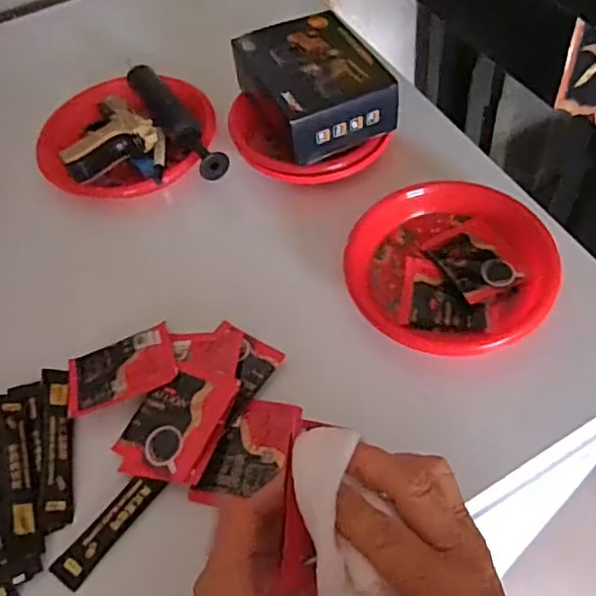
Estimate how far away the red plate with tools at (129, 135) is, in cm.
57.2
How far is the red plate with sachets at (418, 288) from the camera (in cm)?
48.9
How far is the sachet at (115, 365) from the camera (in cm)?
45.6
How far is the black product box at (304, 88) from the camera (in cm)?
54.7
